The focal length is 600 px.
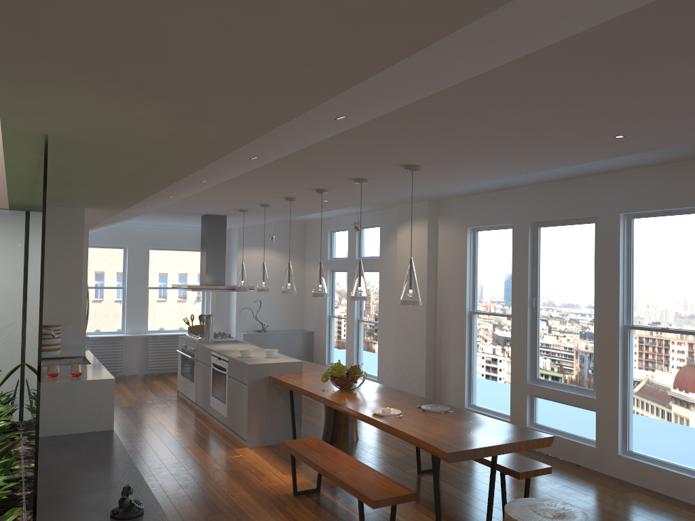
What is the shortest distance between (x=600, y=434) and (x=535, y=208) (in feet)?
7.45

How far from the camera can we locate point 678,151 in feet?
14.7

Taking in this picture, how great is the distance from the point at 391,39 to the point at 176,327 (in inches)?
389

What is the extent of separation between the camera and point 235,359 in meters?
6.36

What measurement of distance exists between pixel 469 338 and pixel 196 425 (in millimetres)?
3315

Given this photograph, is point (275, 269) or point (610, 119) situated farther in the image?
point (275, 269)

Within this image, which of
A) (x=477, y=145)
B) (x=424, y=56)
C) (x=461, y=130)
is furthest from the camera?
(x=477, y=145)

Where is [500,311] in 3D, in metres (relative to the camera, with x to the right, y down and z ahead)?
(1.73, 0.57, 6.78)

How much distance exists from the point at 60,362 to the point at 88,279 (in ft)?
12.5

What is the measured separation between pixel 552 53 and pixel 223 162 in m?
1.67

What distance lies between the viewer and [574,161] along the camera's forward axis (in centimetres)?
399

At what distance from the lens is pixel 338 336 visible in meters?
10.1

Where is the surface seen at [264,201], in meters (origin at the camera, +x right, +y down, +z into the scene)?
(-0.90, -0.64, 6.51)

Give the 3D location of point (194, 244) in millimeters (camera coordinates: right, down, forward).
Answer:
(-2708, -282, 10649)

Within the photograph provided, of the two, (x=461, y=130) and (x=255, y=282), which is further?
(x=255, y=282)

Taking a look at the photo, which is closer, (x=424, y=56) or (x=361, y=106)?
(x=424, y=56)

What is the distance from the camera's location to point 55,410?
497 cm

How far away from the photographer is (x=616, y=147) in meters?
3.56

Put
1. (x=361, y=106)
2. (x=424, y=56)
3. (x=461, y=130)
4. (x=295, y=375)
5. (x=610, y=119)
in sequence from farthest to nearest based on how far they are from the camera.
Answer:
(x=295, y=375)
(x=461, y=130)
(x=610, y=119)
(x=361, y=106)
(x=424, y=56)

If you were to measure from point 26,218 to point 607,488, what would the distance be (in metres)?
5.60

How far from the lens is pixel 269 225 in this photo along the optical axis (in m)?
10.8

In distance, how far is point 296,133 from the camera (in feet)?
8.53

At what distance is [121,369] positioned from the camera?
998 centimetres
